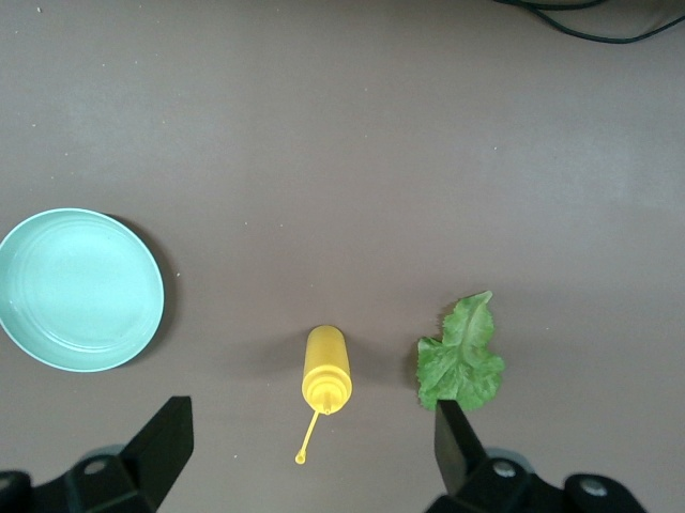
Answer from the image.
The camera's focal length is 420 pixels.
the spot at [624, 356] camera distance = 55.7 cm
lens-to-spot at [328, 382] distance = 38.6 cm
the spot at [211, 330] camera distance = 52.4 cm
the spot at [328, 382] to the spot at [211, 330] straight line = 20.7 cm
